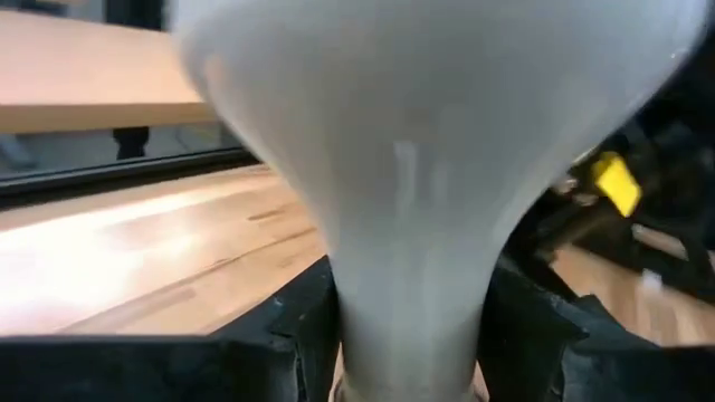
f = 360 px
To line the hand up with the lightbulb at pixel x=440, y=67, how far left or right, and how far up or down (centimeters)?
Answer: 0.0 to the right / 5.6 up
